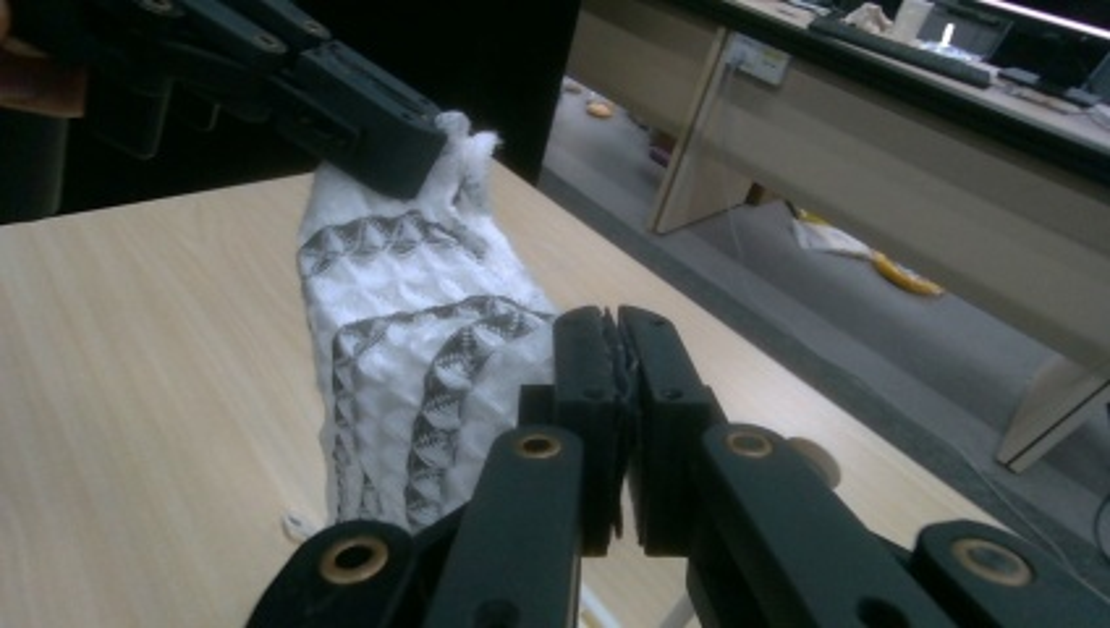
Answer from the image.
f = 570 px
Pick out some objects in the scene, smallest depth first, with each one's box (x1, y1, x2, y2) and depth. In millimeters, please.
wooden desk: [0, 167, 990, 628]; 368 mm
wooden desk: [605, 0, 1110, 471]; 1283 mm
black keyboard: [809, 16, 992, 89]; 1286 mm
yellow object: [872, 251, 945, 296]; 2092 mm

